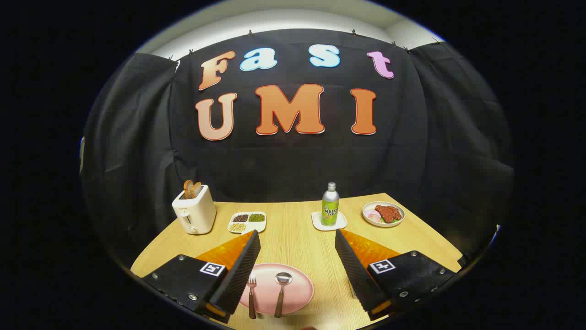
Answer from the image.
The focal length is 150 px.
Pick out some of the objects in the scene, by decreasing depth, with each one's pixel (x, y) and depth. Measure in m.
orange letter: [363, 124], 0.720 m
orange letter: [203, 107], 0.693 m
orange letter: [306, 101], 0.684 m
white divided plate: [341, 222], 0.537 m
white divided plate: [260, 227], 0.514 m
green bottle: [330, 199], 0.488 m
white toaster: [196, 215], 0.417 m
spoon: [283, 278], 0.284 m

